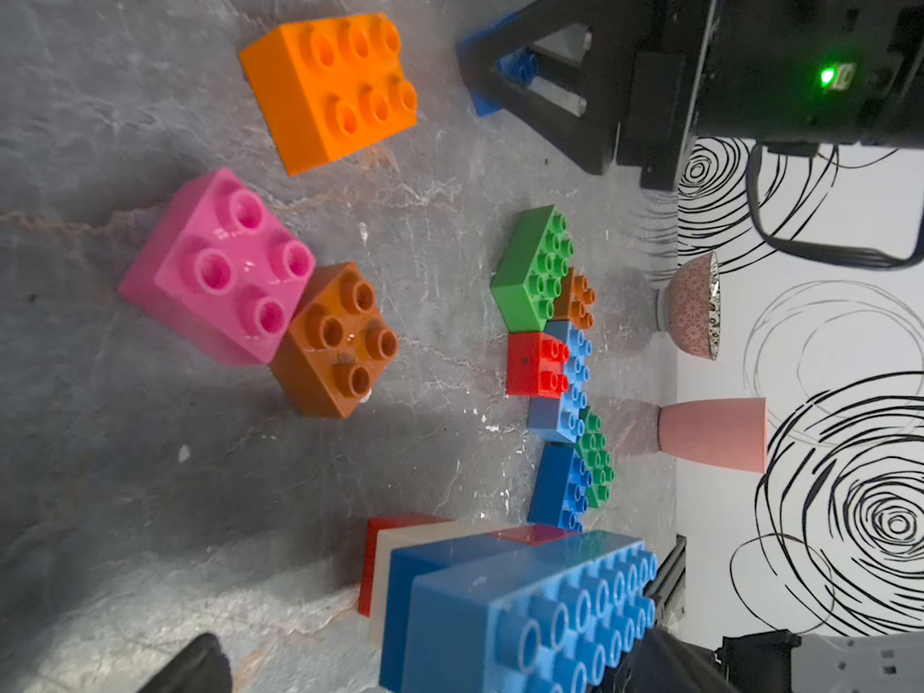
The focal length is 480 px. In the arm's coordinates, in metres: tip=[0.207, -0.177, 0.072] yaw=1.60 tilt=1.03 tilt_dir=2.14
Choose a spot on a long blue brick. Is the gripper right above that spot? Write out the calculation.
Long blue brick: at (522, 645)
Going straight down, the gripper lands at: (428, 646)
Gap right in the image: about 0.007 m
Gap up in the image: about 0.002 m
Image right, in the arm's axes = (cos(yaw), sin(yaw)) = (cos(1.60), sin(1.60)) = (-0.029, 1.000)
Image up, in the arm's axes = (-sin(yaw), cos(yaw)) = (-1.000, -0.029)
Move = gap right * image right + gap up * image up = 0.007 * (-0.029, 1.000) + 0.002 * (-1.000, -0.029) = (-0.002, 0.007) m
Goal = tip + move = (0.207, -0.177) + (-0.002, 0.007) = (0.205, -0.170) m
Distance to move = sqrt((-0.002)^2 + 0.007^2) = 0.007 m
Lined up (within 0.02 m)? 0.007 < 0.02, so yes
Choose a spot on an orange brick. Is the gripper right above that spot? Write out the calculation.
Orange brick: at (334, 89)
Going straight down, the gripper lands at: (428, 646)
Gap right in the image: about 0.020 m, after correcting for the viewing angle (in raw pixels, the point is left of the landing spot)
Gap up in the image: about 0.124 m
Image right, in the arm's axes = (cos(yaw), sin(yaw)) = (cos(1.60), sin(1.60)) = (-0.029, 1.000)
Image up, in the arm's axes = (-sin(yaw), cos(yaw)) = (-1.000, -0.029)
Move = gap right * image right + gap up * image up = 0.020 * (-0.029, 1.000) + 0.124 * (-1.000, -0.029) = (-0.125, 0.016) m
Goal = tip + move = (0.207, -0.177) + (-0.125, 0.016) = (0.082, -0.161) m
Distance to move = sqrt((-0.125)^2 + 0.016^2) = 0.126 m
Lined up (within 0.02 m)? 0.126 >= 0.02, so no
